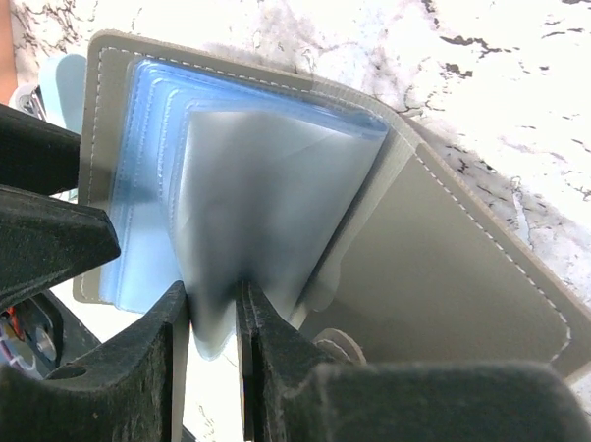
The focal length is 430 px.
Operator: Is the card holder at (429, 283) inside 94 millimetres of the manipulator's finger tips? Answer yes or no.
Robot: yes
